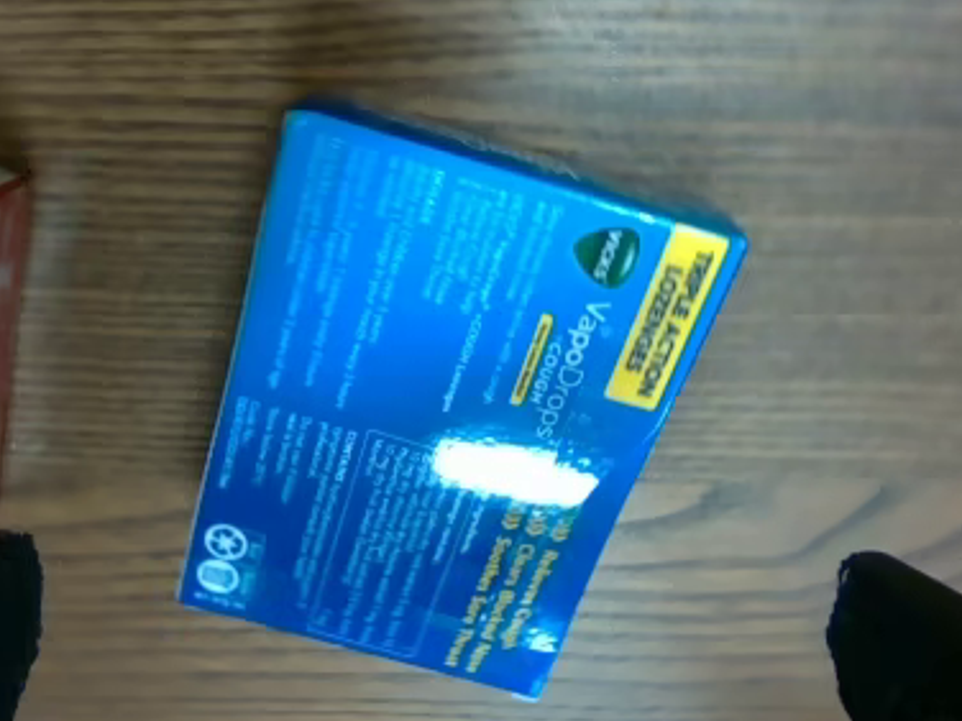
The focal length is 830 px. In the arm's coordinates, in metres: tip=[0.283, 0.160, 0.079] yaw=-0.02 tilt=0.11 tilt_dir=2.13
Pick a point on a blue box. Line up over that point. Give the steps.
Blue box: pixel (484, 305)
Spot straight below the gripper: (448, 357)
Error right in the picture ≈ 0.006 m
Error up in the picture ≈ 0.010 m
Picture right, in the arm's axes = (cos(yaw), sin(yaw)) = (cos(-0.02), sin(-0.02)) = (1.000, -0.020)
Picture up, in the arm's axes = (-sin(yaw), cos(yaw)) = (0.020, 1.000)
Move = error right × picture right + error up × picture up = 0.006 × (1.000, -0.020) + 0.010 × (0.020, 1.000) = (0.006, 0.010) m
Goal = tip + move = (0.283, 0.160) + (0.006, 0.010) = (0.289, 0.170) m
Distance to move = √(0.006² + 0.010²) = 0.012 m
Lined up before the move (within 0.02 m)? 0.012 < 0.02, so yes
